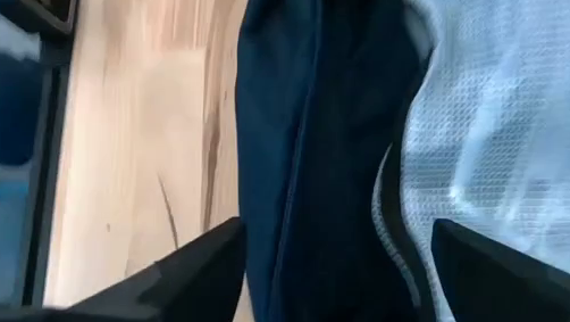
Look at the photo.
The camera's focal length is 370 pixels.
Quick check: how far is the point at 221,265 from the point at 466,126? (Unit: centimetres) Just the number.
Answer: 12.5
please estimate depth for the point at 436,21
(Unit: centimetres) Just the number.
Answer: 16.5
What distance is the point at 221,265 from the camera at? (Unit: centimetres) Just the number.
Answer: 8.2
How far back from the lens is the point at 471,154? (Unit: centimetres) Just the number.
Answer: 15.6
